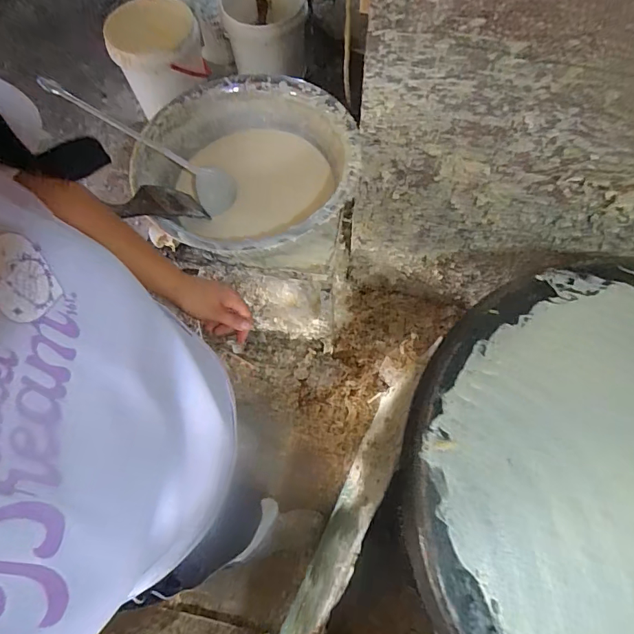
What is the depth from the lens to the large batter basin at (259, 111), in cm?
88.4
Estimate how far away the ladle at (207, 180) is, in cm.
86.0
